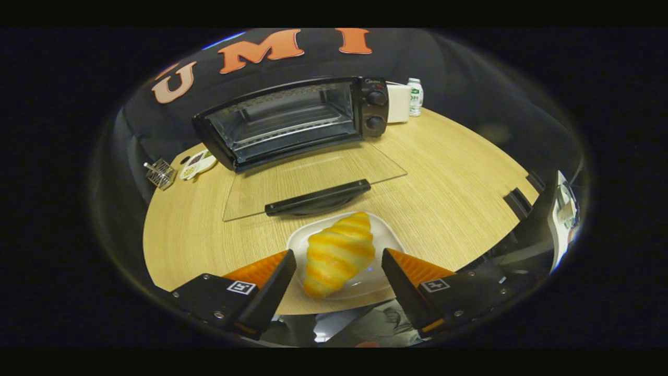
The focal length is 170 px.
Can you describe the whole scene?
A wide-angle view shows a light wooden table with a black toaster oven whose glass door is folded down. In front of it, a croissant-shaped item sits on a white plate between two orange and black gripper fingers. Large orange letters hang on the dark backdrop, and a few small items sit beside the oven.
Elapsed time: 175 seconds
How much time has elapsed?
175 seconds have elapsed.
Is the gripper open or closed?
The gripper is open.
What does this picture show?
A gripper is positioned around a yellow croissant-shaped item on a white plate, with an open toaster oven behind it on a wooden table.
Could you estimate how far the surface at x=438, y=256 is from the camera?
187 millimeters
